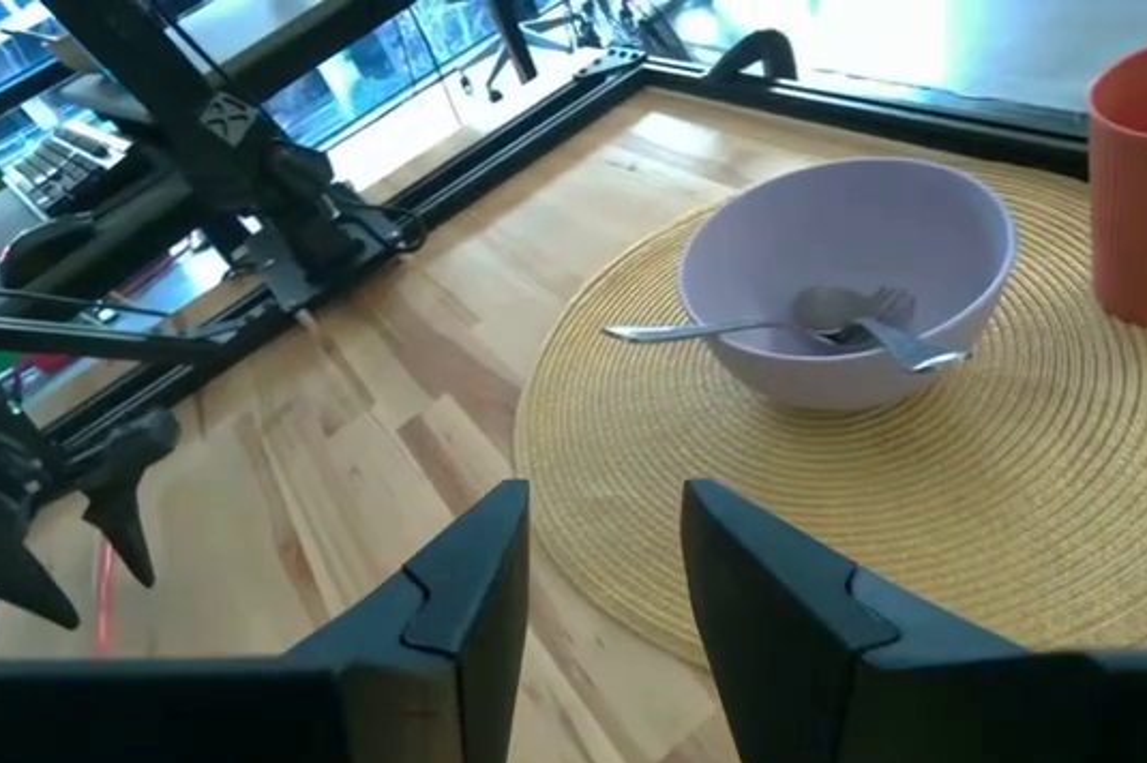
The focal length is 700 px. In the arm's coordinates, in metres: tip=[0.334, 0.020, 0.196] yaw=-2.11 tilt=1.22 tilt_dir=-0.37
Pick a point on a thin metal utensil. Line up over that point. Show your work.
Thin metal utensil: at (832, 309)
Spot straight below the gripper: below the image
Offset right in the image ~ 0.073 m
Offset up in the image ~ 0.238 m
Image right, in the arm's axes = (cos(yaw), sin(yaw)) = (cos(-2.11), sin(-2.11)) = (-0.513, -0.858)
Image up, in the arm's axes = (-sin(yaw), cos(yaw)) = (0.858, -0.513)
Move = offset right * image right + offset up * image up = 0.073 * (-0.513, -0.858) + 0.238 * (0.858, -0.513) = (0.167, -0.185) m
Goal = tip + move = (0.334, 0.020) + (0.167, -0.185) = (0.501, -0.165) m
Length of the move = sqrt(0.167**2 + (-0.185)**2) = 0.249 m
Lined up already (within 0.02 m)? 0.249 >= 0.02, so no
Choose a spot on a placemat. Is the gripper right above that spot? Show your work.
Placemat: at (1019, 491)
Spot straight below the gripper: below the image
Offset right in the image ~ 0.111 m
Offset up in the image ~ 0.116 m
Image right, in the arm's axes = (cos(yaw), sin(yaw)) = (cos(-2.11), sin(-2.11)) = (-0.513, -0.858)
Image up, in the arm's axes = (-sin(yaw), cos(yaw)) = (0.858, -0.513)
Move = offset right * image right + offset up * image up = 0.111 * (-0.513, -0.858) + 0.116 * (0.858, -0.513) = (0.043, -0.155) m
Goal = tip + move = (0.334, 0.020) + (0.043, -0.155) = (0.377, -0.135) m
Length of the move = sqrt(0.043**2 + (-0.155)**2) = 0.161 m
Lined up (within 0.02 m)? 0.161 >= 0.02, so no
